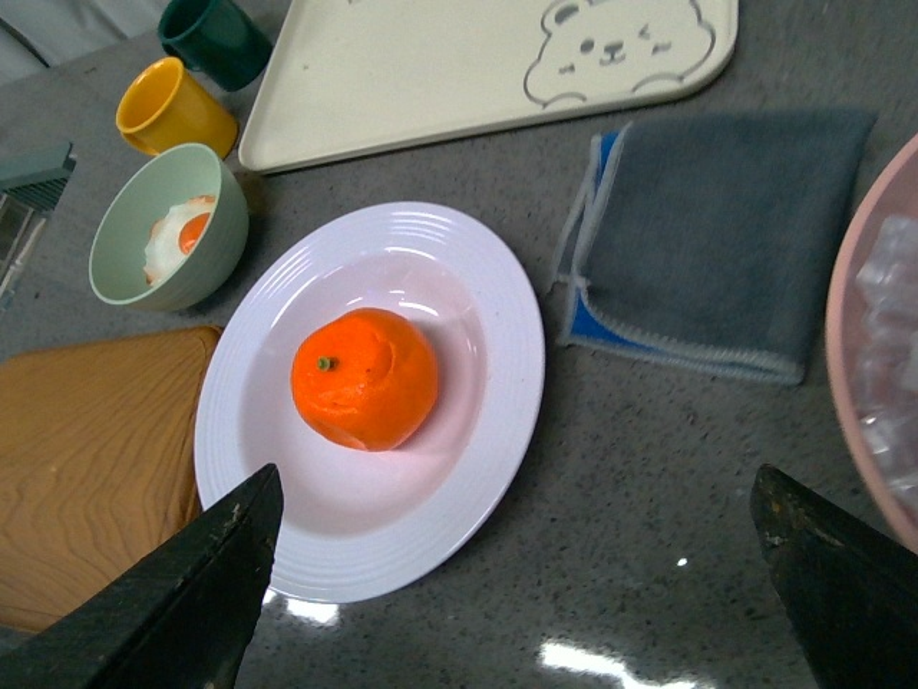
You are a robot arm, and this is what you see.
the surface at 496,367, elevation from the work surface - 3 centimetres.
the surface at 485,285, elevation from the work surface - 3 centimetres.
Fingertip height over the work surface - 17 centimetres.
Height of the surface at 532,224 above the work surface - 0 centimetres.
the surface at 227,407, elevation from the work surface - 3 centimetres.
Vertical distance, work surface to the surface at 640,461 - 0 centimetres.
